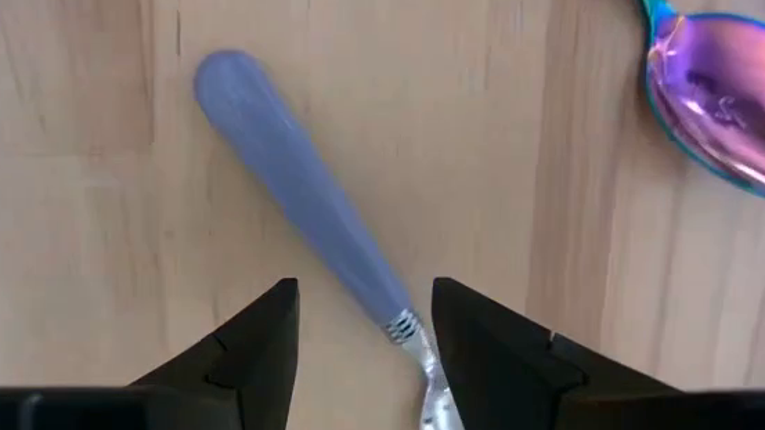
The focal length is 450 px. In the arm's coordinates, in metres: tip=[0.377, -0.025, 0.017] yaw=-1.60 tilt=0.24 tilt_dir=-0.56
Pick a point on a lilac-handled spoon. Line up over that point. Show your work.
Lilac-handled spoon: at (305, 215)
Going straight down, the gripper lands at: (359, 271)
Error right in the image ~ -0.015 m
Error up in the image ~ 0.017 m
Image right, in the arm's axes = (cos(yaw), sin(yaw)) = (cos(-1.60), sin(-1.60)) = (-0.029, -1.000)
Image up, in the arm's axes = (-sin(yaw), cos(yaw)) = (1.000, -0.029)
Move = error right * image right + error up * image up = -0.015 * (-0.029, -1.000) + 0.017 * (1.000, -0.029) = (0.017, 0.015) m
Target = tip + move = (0.377, -0.025) + (0.017, 0.015) = (0.394, -0.010) m
Length of the move = sqrt(0.017**2 + 0.015**2) = 0.023 m
Lined up before the move (within 0.02 m)? 0.023 >= 0.02, so no
